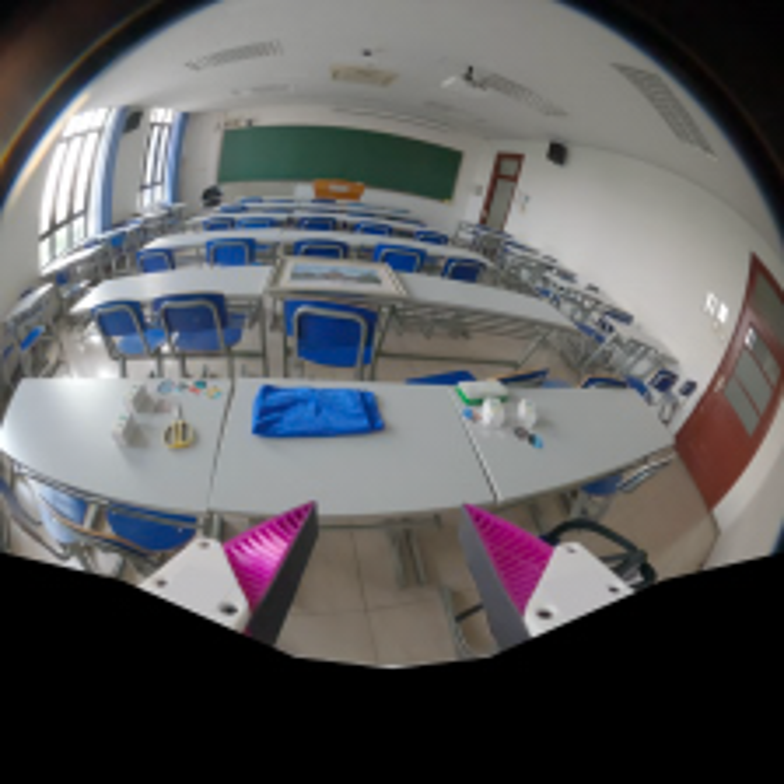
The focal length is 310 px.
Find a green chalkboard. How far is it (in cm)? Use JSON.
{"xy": [341, 155], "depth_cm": 516.9}
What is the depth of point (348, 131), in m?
4.77
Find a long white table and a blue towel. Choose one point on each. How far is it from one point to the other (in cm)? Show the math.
Long white table: pixel (386, 463), depth ≈ 65.5 cm
Blue towel: pixel (316, 414), depth ≈ 70.0 cm
Offset across the image ≈ 19.4 cm
Depth offset = 70.0 − 65.5 = 4.5 cm
Total distance = √(offset across the image² + depth offset²) = √(19.4² + 4.5²) = 19.9 cm
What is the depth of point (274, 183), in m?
5.20
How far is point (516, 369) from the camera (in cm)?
232.8
